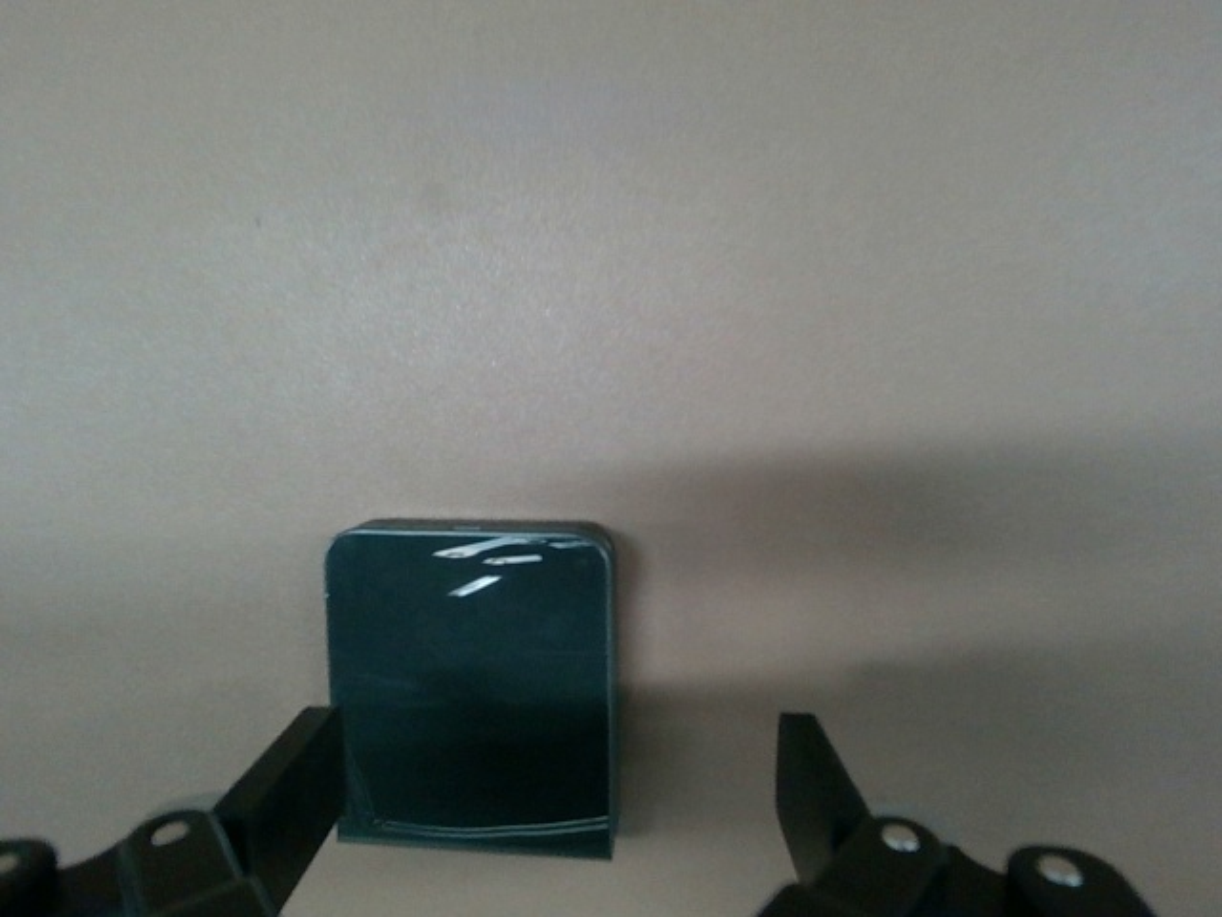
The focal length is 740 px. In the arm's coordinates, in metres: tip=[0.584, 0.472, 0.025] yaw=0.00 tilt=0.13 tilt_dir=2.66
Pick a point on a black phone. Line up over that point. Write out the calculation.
Black phone: pixel (480, 690)
Spot straight below the gripper: (579, 701)
Offset right in the picture ~ -0.025 m
Offset up in the picture ~ 0.001 m
Picture right, in the arm's axes = (cos(yaw), sin(yaw)) = (cos(0.00), sin(0.00)) = (1.000, 0.000)
Picture up, in the arm's axes = (-sin(yaw), cos(yaw)) = (0.000, 1.000)
Move = offset right * picture right + offset up * picture up = -0.025 * (1.000, 0.000) + 0.001 * (0.000, 1.000) = (-0.025, 0.001) m
Target = tip + move = (0.584, 0.472) + (-0.025, 0.001) = (0.559, 0.473) m
Distance to move = sqrt((-0.025)**2 + 0.001**2) = 0.025 m
Already lined up (within 0.02 m)? 0.025 >= 0.02, so no
